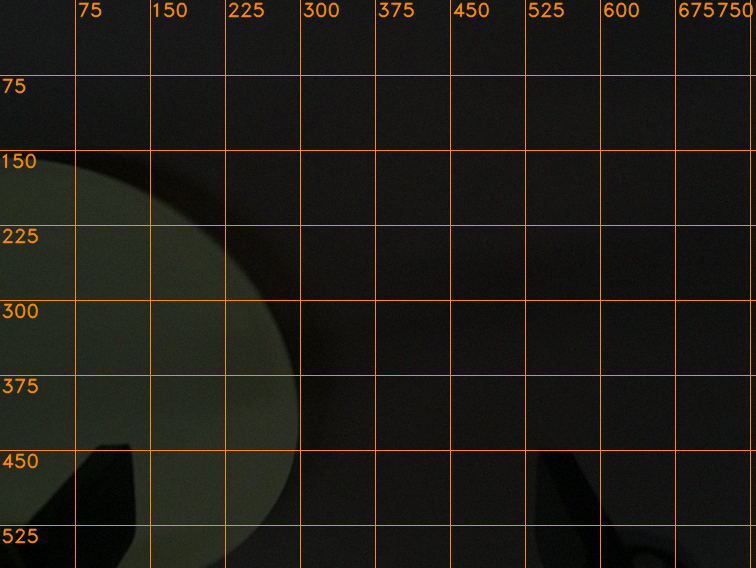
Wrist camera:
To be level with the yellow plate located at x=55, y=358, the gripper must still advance 10.2 centimetres.
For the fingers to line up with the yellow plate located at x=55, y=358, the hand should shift 11.8 centimetres left.
